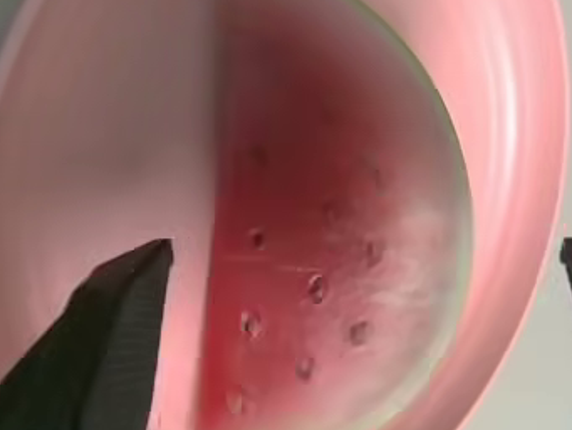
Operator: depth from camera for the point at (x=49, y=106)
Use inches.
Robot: Approximately 5.7 inches.
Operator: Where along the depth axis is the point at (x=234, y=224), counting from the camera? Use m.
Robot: Approximately 0.163 meters.
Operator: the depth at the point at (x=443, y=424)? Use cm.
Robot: Approximately 22.9 centimeters.
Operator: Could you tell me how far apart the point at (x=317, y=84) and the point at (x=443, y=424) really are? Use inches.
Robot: Approximately 5.3 inches.
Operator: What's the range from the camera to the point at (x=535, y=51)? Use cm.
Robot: Approximately 22.4 centimeters.
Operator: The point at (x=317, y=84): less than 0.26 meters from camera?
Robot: Yes.
